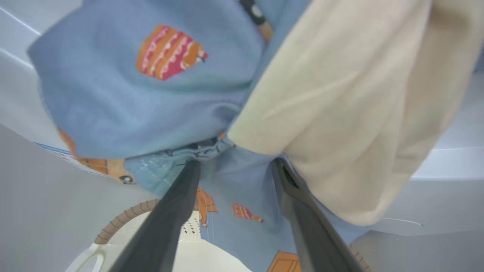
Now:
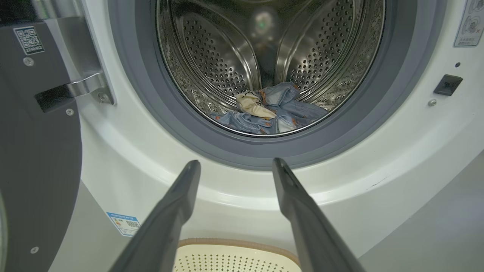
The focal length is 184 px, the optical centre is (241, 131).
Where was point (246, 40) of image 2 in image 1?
out of view
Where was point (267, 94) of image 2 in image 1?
out of view
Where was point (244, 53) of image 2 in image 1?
out of view
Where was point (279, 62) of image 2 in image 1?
out of view
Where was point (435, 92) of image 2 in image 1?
out of view
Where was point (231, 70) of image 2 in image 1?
out of view
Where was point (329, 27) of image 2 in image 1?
out of view
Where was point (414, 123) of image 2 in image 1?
out of view
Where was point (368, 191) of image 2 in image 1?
out of view
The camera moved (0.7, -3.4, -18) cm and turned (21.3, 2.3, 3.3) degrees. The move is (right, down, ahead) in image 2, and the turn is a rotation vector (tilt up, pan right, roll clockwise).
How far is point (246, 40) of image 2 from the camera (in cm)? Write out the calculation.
Match in image 1: out of view, so can't triangulate
Depth by eye ~ 44.4 cm
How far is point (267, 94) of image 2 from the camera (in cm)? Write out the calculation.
Match in image 1: out of view, so can't triangulate
Depth by eye ~ 40.9 cm
